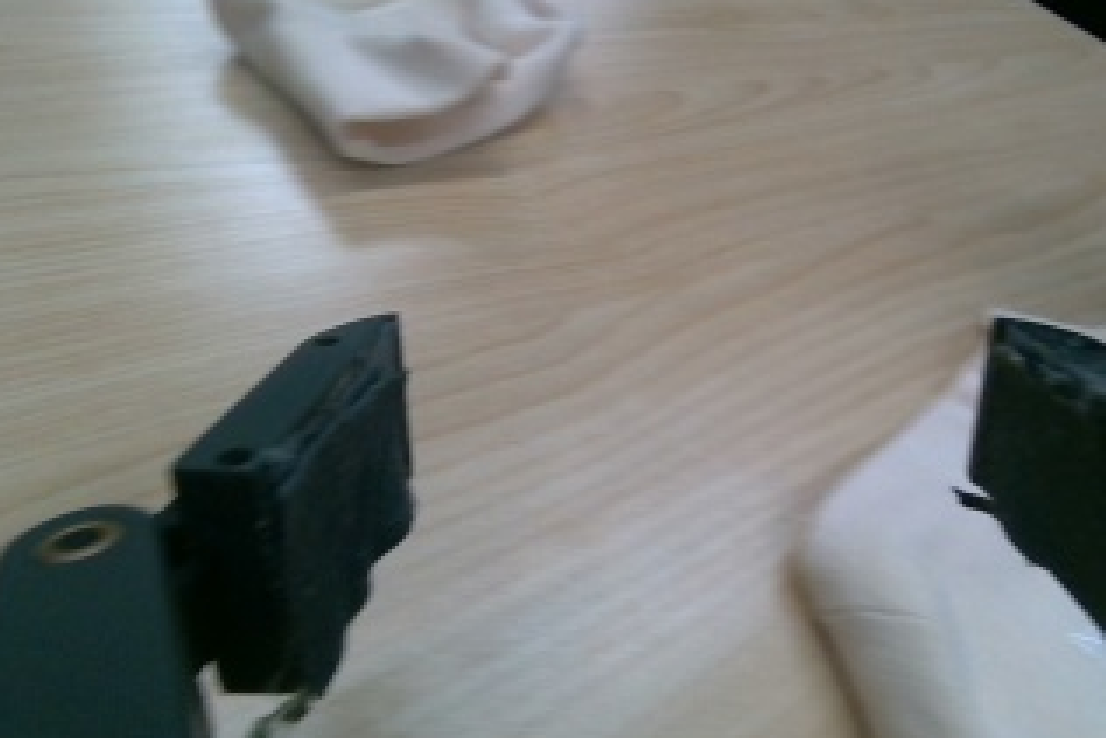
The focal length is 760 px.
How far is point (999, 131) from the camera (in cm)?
35.3
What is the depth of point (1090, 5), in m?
0.558
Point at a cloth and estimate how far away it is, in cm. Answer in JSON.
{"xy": [411, 75], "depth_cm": 21.3}
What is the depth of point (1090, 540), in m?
0.079
